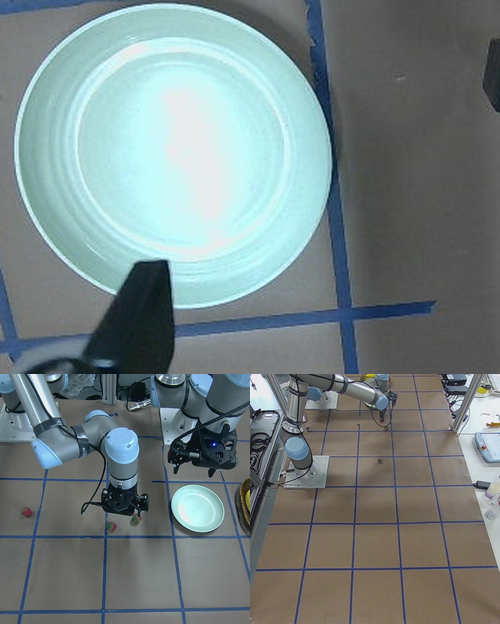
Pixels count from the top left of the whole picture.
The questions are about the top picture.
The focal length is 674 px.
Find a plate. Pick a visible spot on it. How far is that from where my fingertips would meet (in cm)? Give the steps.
Where the fingertips would meet: pixel (372, 276), depth: about 15.9 cm
Plate: pixel (172, 151), depth: about 43.7 cm
Forward = object depth - fingertip depth = 43.7 - 15.9 = 27.8 cm
Right of the fingertips: about -11.0 cm
Down from the fingertips: about -1.3 cm
Total distance = sqrt(forward^2 + right^2 + down^2) = sqrt(27.8^2 + (-11.0)^2 + (-1.3)^2) = 29.9 cm
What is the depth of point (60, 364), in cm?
10.2
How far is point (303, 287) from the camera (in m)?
0.466
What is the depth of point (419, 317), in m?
0.472
